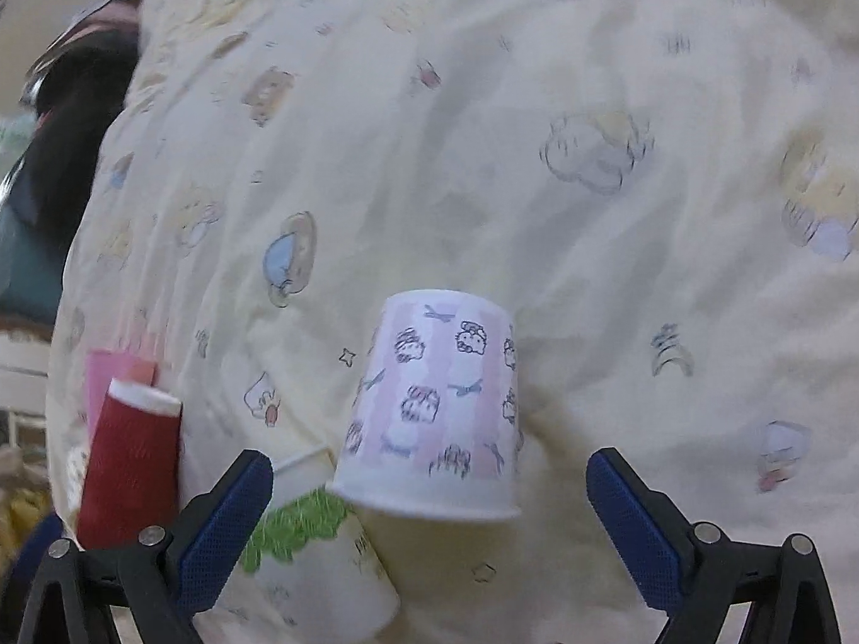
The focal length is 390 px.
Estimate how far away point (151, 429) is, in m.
0.207
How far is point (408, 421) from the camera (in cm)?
11.3
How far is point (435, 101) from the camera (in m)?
0.175
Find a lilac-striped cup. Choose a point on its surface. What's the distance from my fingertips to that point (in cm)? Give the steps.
Where the fingertips would meet: at (432, 450), depth ≈ 12.9 cm
Lilac-striped cup: at (439, 410), depth ≈ 11.4 cm
Forward = object depth − fingertip depth = 11.4 − 12.9 = -1.5 cm
Right of the fingertips ≈ 0.2 cm
Down from the fingertips ≈ -1.7 cm
Straight-line distance = √(forward² + right² + down²) = √((-1.5)² + 0.2² + (-1.7)²) = 2.3 cm
